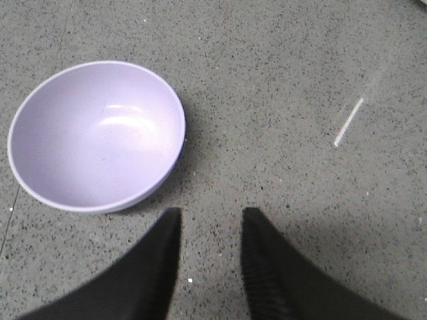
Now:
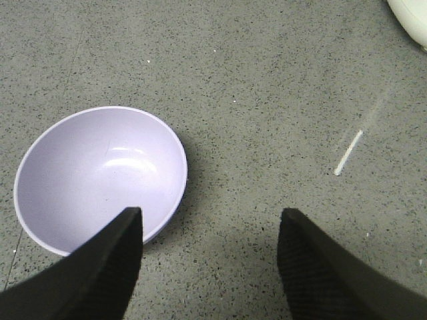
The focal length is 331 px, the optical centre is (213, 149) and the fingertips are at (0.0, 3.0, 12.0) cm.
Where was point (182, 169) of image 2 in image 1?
[180, 129]
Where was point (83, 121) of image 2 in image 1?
[77, 77]
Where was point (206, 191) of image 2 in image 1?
[205, 151]
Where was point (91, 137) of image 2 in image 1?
[86, 94]
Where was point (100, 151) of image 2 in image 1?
[96, 109]
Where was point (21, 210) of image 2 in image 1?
[16, 167]
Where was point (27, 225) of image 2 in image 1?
[24, 181]
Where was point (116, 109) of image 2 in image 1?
[111, 65]
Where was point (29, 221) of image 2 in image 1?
[25, 177]
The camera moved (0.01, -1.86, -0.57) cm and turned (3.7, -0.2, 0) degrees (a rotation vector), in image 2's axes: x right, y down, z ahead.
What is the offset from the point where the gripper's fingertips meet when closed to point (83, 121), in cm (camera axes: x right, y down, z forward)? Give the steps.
Same point in image 1: (77, 77)
Lens distortion: small
Without the rotation = (77, 77) rotated by (-3.7, 0.2, 0) degrees = (80, 99)
Disparity in y = 99 − 121 = -22 px
Pixels from centre = 99 − 149 = -50 px
Depth = (focal length × move down − pixels from centre × move ahead) ÷ disparity = (331 × (-1.86) − (-50) × (-0.57)) ÷ (-22) = (-615.66 − 28.5) ÷ (-22) = -644.16 ÷ (-22) = 29.3 cm
Right of the camera = (x − centre x) × depth ÷ focal length = (83 − 213) × 29.3 ÷ 331 = -11.5 cm
Down from the camera = (y − centre y) × depth ÷ focal length = (121 − 149) × 29.3 ÷ 331 = -2.5 cm
From the fingertips = (right, down, depth) − fingertips = (-11.5, -2.5, 29.3) − (0.0, 3.0, 12.0) = (-11.5, -5.5, 17.3) cm
Is that point where the fingertips would close? no
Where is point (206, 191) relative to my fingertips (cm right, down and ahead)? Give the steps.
Same point in image 1: (205, 151)
Lens distortion: small
Without the rotation = (205, 151) rotated by (-3.7, 0.2, 0) degrees = (206, 172)
Disparity in y = 172 − 191 = -19 px
Pixels from centre = 172 − 149 = 23 px
Depth = (focal length × move down − pixels from centre × move ahead) ÷ disparity = (331 × (-1.86) − 23 × (-0.57)) ÷ (-19) = (-615.66 − (-13.11)) ÷ (-19) = -602.55 ÷ (-19) = 31.7 cm
Right of the camera = (x − centre x) × depth ÷ focal length = (206 − 213) × 31.7 ÷ 331 = -0.7 cm
Down from the camera = (y − centre y) × depth ÷ focal length = (191 − 149) × 31.7 ÷ 331 = 4.0 cm
From the fingertips = (right, down, depth) − fingertips = (-0.7, 4.0, 31.7) − (0.0, 3.0, 12.0) = (-0.7, 1.0, 19.7) cm
Is that point where the fingertips would close? no
